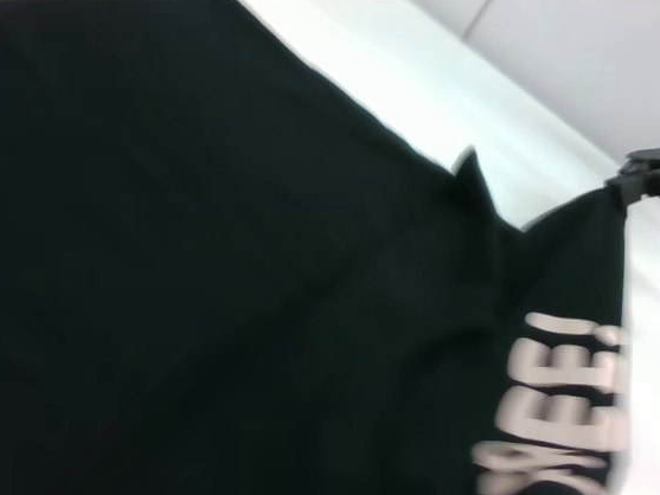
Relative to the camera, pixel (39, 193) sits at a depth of 37.2 cm.
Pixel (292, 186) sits 47.6 cm from the camera.
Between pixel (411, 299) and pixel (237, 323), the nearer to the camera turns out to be pixel (237, 323).
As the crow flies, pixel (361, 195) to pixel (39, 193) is 21.9 cm.
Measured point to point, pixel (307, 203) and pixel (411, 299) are 9.2 cm apart.
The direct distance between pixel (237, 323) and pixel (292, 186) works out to 13.4 cm.
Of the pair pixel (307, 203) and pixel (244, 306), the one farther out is pixel (307, 203).
